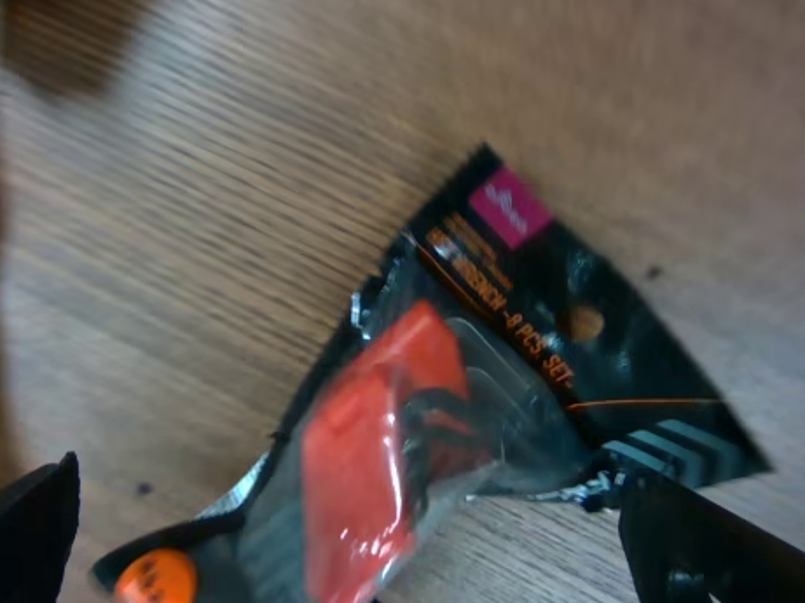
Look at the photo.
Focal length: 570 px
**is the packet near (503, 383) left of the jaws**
no

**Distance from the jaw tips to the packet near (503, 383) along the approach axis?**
Close to 2.9 cm.

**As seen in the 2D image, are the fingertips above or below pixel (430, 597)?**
The fingertips appear above pixel (430, 597) in the 2D image.

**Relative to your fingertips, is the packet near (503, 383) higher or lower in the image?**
In the image, the packet near (503, 383) appears higher than the fingertips.

